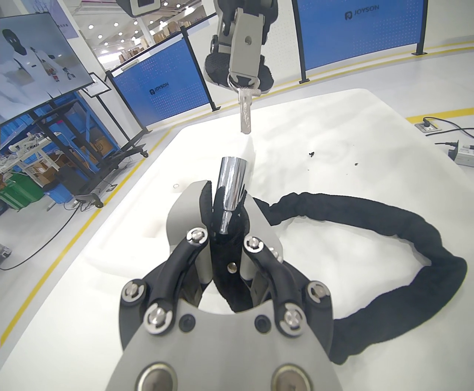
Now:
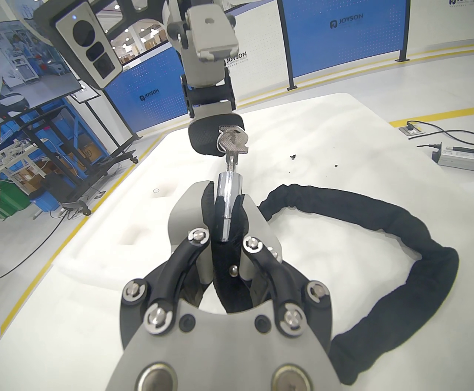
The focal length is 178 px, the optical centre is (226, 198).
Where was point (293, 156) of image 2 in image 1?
[311, 153]
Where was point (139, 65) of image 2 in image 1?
[149, 58]
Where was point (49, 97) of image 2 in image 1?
[61, 91]
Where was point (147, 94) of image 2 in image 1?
[157, 88]
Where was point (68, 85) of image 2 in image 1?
[80, 79]
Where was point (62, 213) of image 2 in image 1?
[75, 205]
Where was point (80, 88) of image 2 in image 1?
[92, 82]
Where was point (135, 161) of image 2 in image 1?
[145, 155]
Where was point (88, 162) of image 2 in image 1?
[99, 156]
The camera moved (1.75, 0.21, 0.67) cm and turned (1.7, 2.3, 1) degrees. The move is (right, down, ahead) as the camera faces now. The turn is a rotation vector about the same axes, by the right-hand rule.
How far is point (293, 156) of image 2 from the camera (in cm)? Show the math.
Same point in image 1: (311, 153)
Lens distortion: small
Without the rotation = (311, 153) rotated by (-1.7, -2.3, -1) degrees = (301, 158)
Parallax in x = 301 - 293 = 8 px, too small to triangulate
Depth by eye ≈ 32.7 cm
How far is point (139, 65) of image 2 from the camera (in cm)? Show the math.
Same point in image 1: (149, 58)
Lens distortion: too large to triangulate
Depth by eye ≈ 261.9 cm
